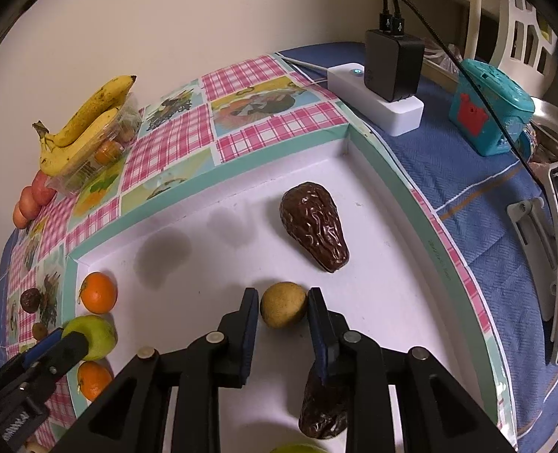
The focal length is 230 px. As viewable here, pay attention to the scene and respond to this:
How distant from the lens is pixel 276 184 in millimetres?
176

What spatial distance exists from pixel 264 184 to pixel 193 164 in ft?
0.26

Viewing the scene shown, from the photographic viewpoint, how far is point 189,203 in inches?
6.83

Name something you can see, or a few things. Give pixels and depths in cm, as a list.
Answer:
- small yellow fruit (284, 304): 10.9 cm

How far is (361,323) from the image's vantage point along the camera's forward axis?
11.8 centimetres

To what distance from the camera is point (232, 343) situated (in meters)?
0.08

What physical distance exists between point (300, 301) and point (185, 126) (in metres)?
0.26

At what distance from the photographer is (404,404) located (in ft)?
0.17

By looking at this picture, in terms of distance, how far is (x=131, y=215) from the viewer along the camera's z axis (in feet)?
0.54

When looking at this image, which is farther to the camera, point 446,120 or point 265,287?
point 446,120

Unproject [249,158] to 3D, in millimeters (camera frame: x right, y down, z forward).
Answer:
(-22, -49, 161)

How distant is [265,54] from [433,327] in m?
0.47

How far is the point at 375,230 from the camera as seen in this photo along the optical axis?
0.468 ft

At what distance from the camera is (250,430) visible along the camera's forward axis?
0.10m

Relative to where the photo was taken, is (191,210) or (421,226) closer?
(421,226)

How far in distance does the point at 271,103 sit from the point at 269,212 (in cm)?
14.3

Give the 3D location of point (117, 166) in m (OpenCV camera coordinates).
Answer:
(-0.226, -0.086, 0.254)

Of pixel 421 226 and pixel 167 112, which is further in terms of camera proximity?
pixel 167 112
